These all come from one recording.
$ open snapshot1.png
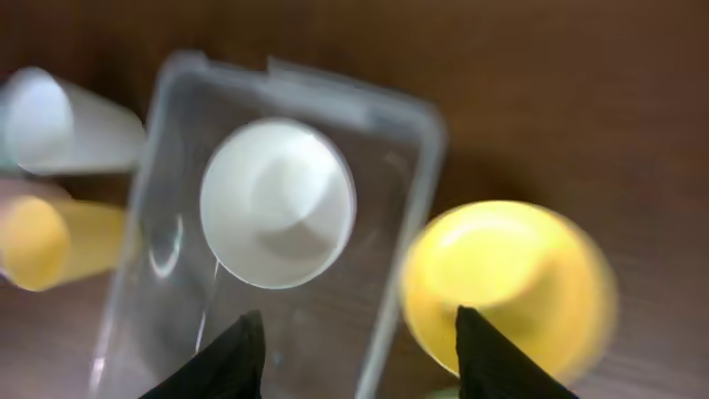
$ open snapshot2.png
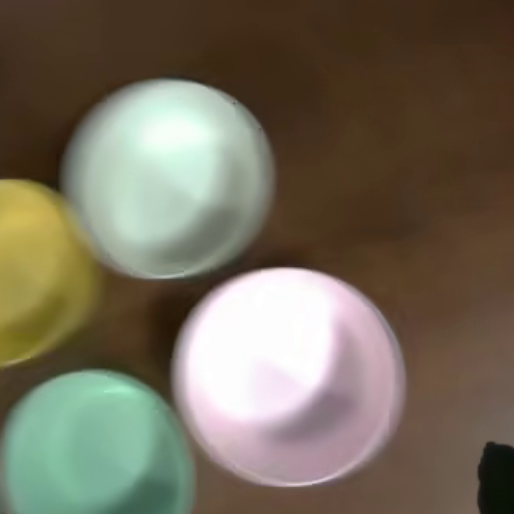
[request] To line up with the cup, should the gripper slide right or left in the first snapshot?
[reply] left
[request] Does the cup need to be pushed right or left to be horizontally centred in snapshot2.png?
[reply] right
